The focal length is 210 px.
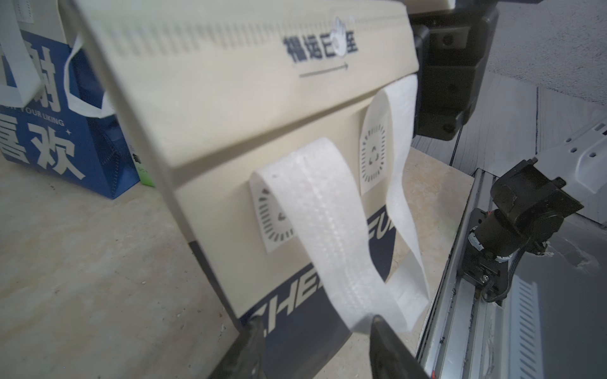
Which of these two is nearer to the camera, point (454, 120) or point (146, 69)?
point (146, 69)

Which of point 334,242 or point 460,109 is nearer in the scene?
point 334,242

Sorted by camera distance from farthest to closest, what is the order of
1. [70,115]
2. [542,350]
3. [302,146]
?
[542,350] → [70,115] → [302,146]

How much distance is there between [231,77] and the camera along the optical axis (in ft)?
0.18

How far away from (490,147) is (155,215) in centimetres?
78.1

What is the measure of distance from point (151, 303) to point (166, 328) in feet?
0.11

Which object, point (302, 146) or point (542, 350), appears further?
point (542, 350)

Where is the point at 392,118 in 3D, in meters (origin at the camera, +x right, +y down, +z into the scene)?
(0.036, -0.033, 0.093)

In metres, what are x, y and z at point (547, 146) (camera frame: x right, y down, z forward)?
(0.564, -0.118, 0.503)

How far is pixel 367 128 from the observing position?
9.2cm

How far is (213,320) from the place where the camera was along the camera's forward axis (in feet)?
0.78

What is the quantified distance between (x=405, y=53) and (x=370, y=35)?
2.6 cm

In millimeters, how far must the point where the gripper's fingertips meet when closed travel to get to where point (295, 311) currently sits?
14

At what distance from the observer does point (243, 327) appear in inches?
3.27

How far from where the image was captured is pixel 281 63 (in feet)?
0.20

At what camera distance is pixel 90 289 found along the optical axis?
23.7cm

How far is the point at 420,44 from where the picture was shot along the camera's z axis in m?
0.12

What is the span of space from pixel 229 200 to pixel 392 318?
82mm

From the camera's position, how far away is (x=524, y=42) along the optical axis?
17.84 inches

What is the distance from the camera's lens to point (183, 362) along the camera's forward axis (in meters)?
0.21

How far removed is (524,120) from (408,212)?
618mm

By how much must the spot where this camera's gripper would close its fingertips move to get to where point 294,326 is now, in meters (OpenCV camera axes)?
(-0.008, 0.013, 0.017)

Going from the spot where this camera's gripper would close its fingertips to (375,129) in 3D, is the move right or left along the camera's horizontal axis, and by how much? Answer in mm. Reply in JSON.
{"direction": "right", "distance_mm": 29}

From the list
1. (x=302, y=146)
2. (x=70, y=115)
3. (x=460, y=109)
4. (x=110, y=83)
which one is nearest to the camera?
(x=110, y=83)

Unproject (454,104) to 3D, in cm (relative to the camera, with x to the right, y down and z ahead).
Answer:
(9.8, -6.0, 14.3)

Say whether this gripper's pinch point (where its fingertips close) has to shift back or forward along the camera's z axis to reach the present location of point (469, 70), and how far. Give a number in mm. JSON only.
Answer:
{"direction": "forward", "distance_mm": 30}

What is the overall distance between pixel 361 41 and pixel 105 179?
0.39 meters
